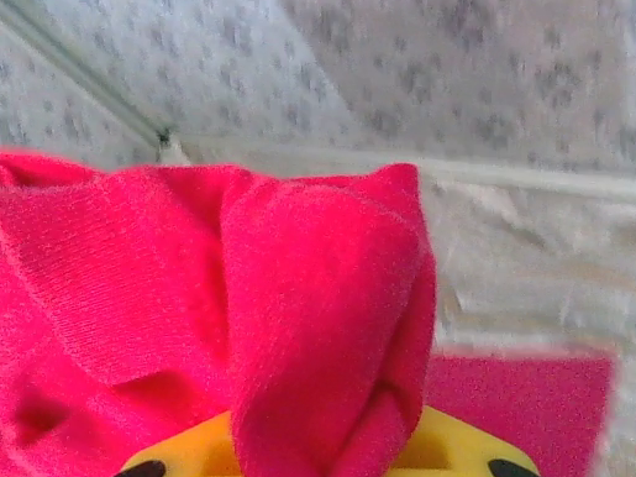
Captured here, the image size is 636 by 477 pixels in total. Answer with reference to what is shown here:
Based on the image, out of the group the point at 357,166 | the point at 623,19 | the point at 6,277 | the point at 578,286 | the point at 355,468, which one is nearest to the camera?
the point at 355,468

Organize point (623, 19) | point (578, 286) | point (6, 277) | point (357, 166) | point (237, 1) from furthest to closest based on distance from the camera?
point (357, 166), point (237, 1), point (578, 286), point (623, 19), point (6, 277)

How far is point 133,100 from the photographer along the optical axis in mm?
719

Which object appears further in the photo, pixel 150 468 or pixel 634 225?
pixel 634 225

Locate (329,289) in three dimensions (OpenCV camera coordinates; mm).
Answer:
(1, 6, 62)

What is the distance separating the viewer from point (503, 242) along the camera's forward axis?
16.77 inches

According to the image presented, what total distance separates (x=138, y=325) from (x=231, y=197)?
2.6cm

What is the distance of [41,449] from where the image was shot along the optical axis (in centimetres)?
9.7

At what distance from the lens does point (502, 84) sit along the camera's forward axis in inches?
14.99

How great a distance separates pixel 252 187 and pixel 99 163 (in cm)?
72.8

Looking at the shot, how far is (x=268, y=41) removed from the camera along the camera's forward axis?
45.3 centimetres

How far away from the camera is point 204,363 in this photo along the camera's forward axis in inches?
3.26

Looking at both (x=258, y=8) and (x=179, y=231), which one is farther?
(x=258, y=8)

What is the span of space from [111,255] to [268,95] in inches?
19.67

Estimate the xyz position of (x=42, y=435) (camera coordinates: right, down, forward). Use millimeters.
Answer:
(-56, 40, 99)

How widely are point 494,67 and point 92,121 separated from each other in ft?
1.899

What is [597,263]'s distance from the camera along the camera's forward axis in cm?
38.3

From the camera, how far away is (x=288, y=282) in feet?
0.209

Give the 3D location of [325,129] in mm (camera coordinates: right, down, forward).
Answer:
(9, -128, 563)

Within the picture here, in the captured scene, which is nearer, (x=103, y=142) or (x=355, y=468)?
(x=355, y=468)

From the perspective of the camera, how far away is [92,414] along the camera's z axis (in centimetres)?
9.8

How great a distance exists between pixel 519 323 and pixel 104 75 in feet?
2.045

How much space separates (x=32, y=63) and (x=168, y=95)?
17.6 cm
